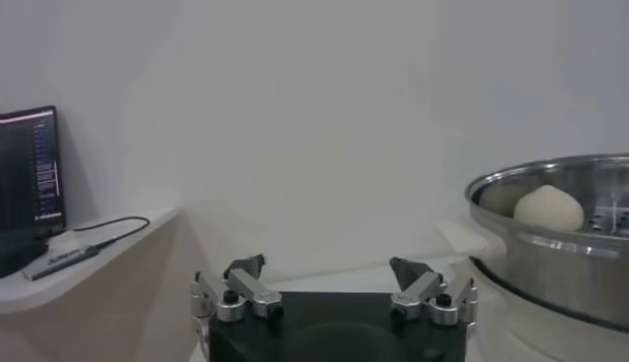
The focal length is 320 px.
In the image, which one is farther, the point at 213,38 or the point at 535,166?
the point at 213,38

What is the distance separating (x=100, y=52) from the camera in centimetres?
60.5

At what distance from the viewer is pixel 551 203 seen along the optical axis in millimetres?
393

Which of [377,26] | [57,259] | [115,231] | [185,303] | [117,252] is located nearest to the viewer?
[57,259]

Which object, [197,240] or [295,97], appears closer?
[295,97]

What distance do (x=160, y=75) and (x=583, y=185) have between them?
70.5 cm

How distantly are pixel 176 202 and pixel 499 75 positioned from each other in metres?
0.67

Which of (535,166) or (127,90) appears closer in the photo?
(535,166)

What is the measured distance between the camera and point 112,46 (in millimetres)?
602

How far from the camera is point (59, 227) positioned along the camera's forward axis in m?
0.61

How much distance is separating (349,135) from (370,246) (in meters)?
0.23

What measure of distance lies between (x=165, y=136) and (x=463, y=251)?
0.57m

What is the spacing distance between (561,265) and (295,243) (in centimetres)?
48.7

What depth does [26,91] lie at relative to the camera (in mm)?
628

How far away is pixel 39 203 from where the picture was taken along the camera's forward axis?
61.8cm

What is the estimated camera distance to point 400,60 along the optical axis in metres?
0.59

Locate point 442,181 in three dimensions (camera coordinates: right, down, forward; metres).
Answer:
(0.250, -0.002, 0.638)

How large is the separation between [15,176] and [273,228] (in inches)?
19.99

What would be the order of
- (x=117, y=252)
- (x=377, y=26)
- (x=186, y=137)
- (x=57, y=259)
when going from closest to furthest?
(x=57, y=259) < (x=117, y=252) < (x=377, y=26) < (x=186, y=137)

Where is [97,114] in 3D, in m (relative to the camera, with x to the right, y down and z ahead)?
(-0.430, -0.133, 0.630)

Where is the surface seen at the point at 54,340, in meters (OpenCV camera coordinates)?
(-0.595, 0.360, 0.729)

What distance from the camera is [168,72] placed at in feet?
1.99

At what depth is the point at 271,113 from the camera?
2.026ft
